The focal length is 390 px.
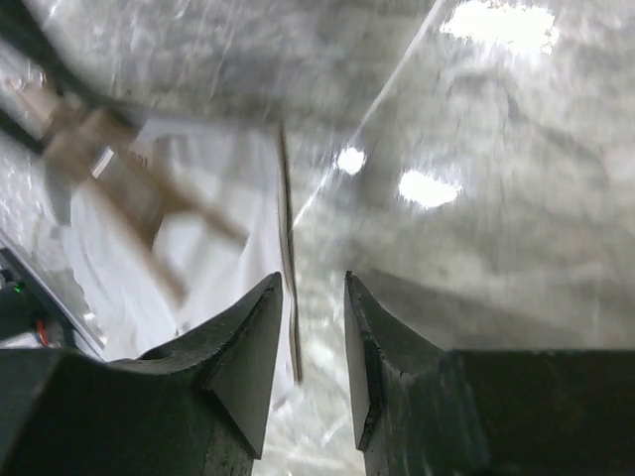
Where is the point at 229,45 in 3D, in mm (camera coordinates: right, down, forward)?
(-41, -83, 168)

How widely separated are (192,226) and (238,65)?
0.095m

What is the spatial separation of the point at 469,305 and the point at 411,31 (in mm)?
90

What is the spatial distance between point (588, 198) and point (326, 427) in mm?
158

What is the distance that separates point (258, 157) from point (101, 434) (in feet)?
0.480

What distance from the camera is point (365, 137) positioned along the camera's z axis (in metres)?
0.139

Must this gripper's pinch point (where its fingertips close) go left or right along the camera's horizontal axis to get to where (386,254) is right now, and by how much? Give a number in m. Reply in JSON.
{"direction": "right", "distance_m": 0.028}

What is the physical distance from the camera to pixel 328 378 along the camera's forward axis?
0.607 feet

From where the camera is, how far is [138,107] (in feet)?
0.739

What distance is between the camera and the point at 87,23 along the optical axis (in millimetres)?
236

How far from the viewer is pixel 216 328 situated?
93 millimetres

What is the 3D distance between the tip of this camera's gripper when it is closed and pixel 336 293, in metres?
0.022

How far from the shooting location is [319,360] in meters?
0.186

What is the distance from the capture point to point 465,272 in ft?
0.422

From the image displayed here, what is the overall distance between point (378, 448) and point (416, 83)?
0.103m

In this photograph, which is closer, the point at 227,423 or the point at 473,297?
the point at 227,423

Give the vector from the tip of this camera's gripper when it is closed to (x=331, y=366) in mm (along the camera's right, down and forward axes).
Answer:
(9, 42, 33)

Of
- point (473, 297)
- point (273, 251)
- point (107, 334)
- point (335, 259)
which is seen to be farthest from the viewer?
point (107, 334)

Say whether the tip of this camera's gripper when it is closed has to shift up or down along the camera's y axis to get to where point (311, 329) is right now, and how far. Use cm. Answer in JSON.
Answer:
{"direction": "down", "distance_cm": 2.6}

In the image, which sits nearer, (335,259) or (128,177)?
(128,177)

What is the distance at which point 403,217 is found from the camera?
0.138 m

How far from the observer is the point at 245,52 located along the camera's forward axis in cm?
16.3

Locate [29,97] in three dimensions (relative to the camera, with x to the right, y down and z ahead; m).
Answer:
(-0.063, -0.029, 0.082)

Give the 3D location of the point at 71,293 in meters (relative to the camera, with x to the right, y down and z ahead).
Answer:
(-0.262, 0.059, 0.400)

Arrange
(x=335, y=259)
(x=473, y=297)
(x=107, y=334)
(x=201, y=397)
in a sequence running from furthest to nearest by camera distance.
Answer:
1. (x=107, y=334)
2. (x=335, y=259)
3. (x=473, y=297)
4. (x=201, y=397)

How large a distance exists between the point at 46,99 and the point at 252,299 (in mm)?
70
